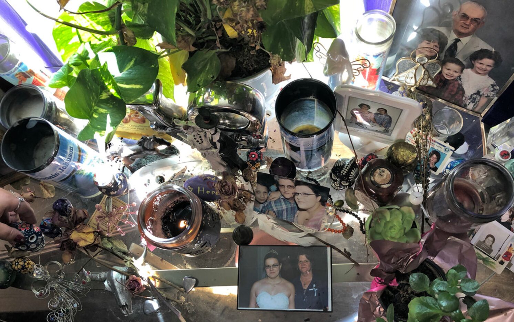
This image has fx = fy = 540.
The true width of the tall glass jar candle located at [372, 46] is 6.1 centimetres.
The breadth of the dark glass jar located at [178, 221] is about 9.9 centimetres.
Along its longest axis, the framed family portrait located at [285, 278] measures 14.7 centimetres.
